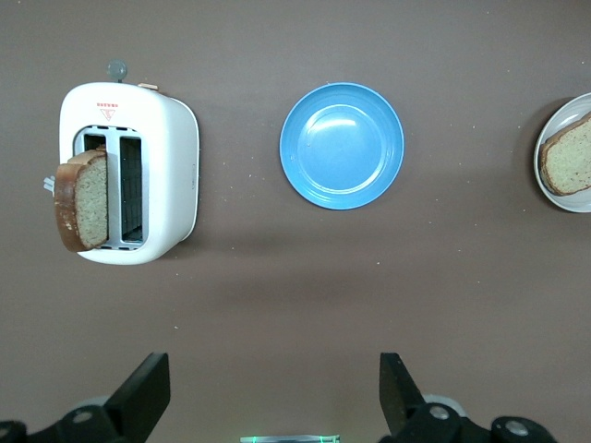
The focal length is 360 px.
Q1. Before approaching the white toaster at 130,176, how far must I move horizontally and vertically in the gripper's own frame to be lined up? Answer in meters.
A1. Left: 0.207m, up: 0.099m

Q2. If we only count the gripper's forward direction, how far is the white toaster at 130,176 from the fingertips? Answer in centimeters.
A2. ~30.5cm

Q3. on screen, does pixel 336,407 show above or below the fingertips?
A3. Below

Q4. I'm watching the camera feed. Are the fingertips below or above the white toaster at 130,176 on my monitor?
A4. Below

